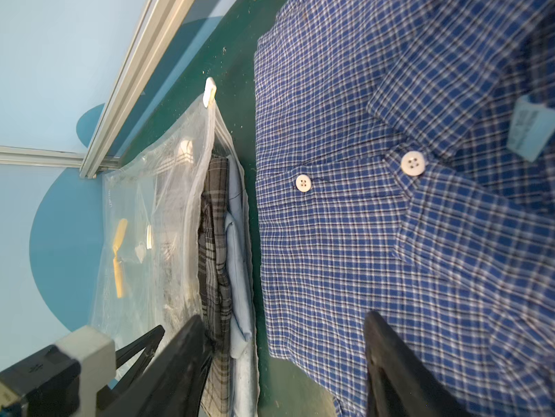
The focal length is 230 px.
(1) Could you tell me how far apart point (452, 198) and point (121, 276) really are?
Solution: 0.764 metres.
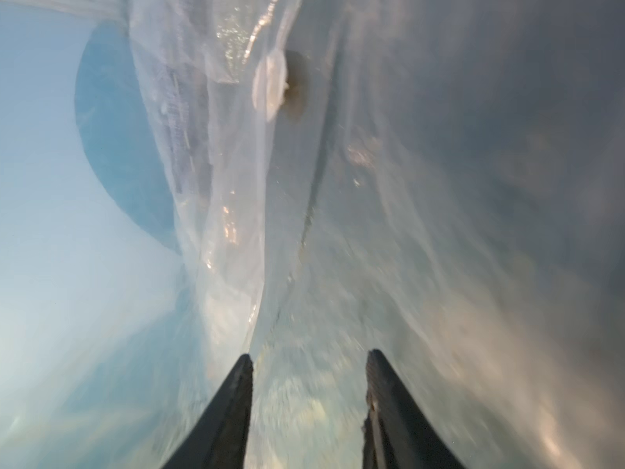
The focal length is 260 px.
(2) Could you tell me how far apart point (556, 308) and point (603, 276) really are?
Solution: 0.017 metres.
